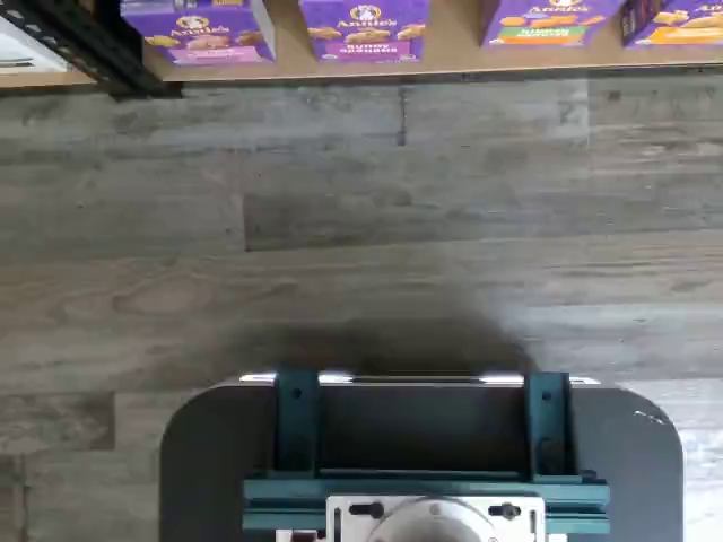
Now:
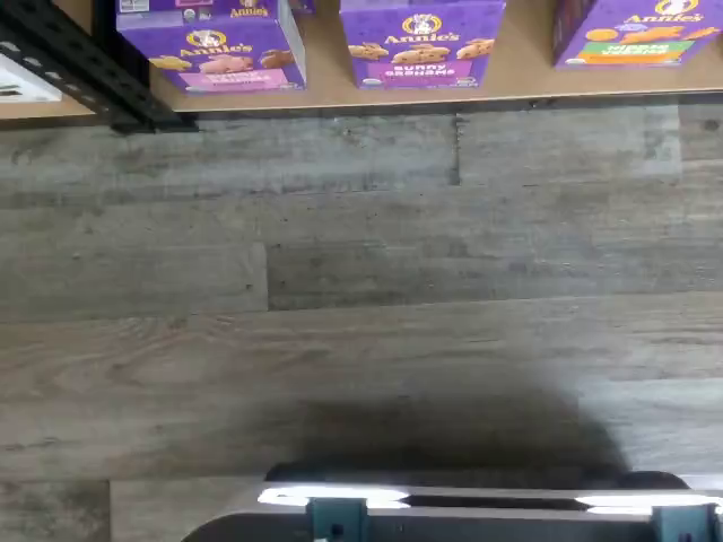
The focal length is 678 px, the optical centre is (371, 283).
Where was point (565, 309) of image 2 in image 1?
[491, 249]
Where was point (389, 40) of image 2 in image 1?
[340, 24]
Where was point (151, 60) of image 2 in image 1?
[146, 39]
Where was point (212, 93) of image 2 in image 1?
[196, 65]
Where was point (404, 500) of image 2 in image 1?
[350, 380]
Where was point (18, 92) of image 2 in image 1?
[32, 63]
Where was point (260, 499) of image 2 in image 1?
[240, 379]
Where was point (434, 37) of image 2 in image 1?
[376, 23]
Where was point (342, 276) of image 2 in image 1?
[308, 222]
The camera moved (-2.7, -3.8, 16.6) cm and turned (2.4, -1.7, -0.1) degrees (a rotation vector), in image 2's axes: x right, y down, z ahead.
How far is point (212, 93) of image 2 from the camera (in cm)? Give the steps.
Match in image 1: (196, 65)
Lens distortion: small
Corrected for the turn = (196, 65) rotated by (-2.4, 1.7, 0.1) degrees = (220, 97)
Shift in x = 220 − 212 = 8 px, too small to triangulate
Depth by eye ≈ 76.9 cm
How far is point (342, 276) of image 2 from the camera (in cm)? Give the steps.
Match in image 1: (308, 222)
Lens distortion: small
Corrected for the turn = (308, 222) rotated by (-2.4, 1.7, 0.1) degrees = (328, 251)
Shift in y = 251 − 276 = -25 px
Pixels from centre = 251 − 283 = -32 px
Depth = (focal length × move down − pixels from centre × move ahead) ÷ shift = (678 × (-3.8) − (-32) × 16.6) ÷ (-25) = (-2576.4 − (-531.2)) ÷ (-25) = -2045.2 ÷ (-25) = 81.8 cm
